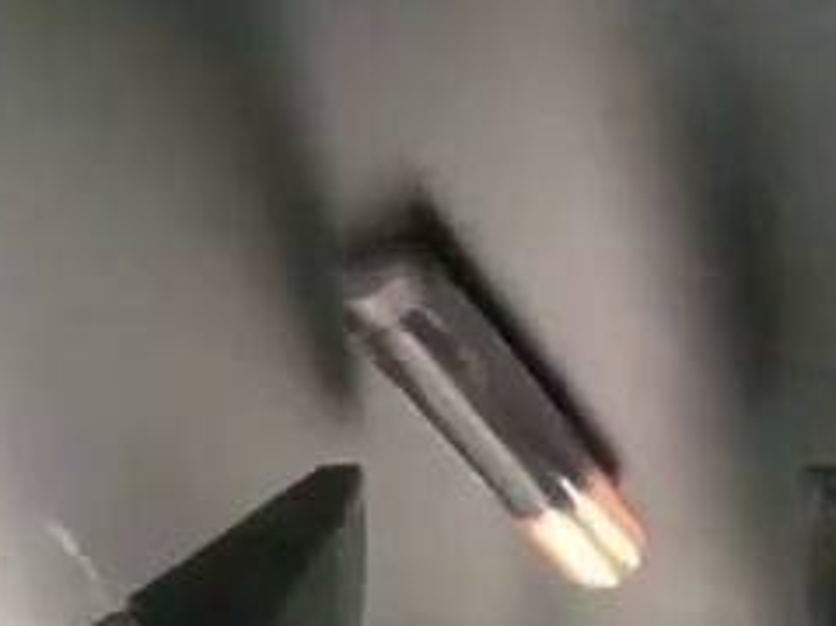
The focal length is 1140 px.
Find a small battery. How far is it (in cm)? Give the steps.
Position in the image: (421, 323)
Opposite edges: (458, 449), (537, 379)
Apparent size = sqrt((537 - 458)**2 + (449 - 379)**2) = 106 px
Real size ~ 1.1 cm
Distance from the camera = focal length * real size / apparent size = 1140 * 1.1 / 106 = 11.8 cm
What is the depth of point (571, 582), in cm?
14.3
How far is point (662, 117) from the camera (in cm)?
9.8
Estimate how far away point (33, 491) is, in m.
0.124
